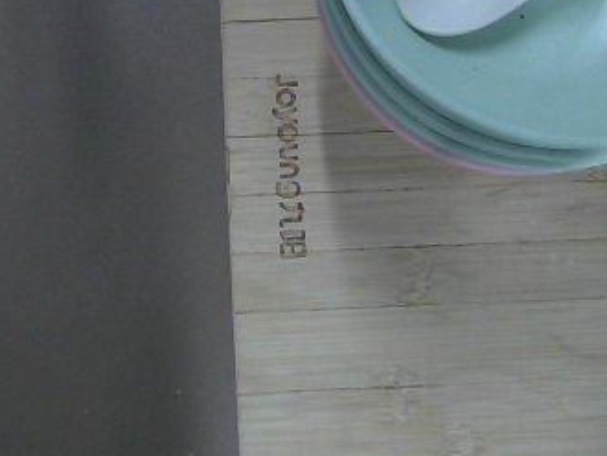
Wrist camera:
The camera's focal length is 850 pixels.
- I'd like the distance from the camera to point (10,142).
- 334 mm
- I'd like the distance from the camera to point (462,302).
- 329 mm
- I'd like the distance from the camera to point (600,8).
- 273 mm
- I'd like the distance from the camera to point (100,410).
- 336 mm
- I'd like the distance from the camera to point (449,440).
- 330 mm
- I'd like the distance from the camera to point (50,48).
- 334 mm
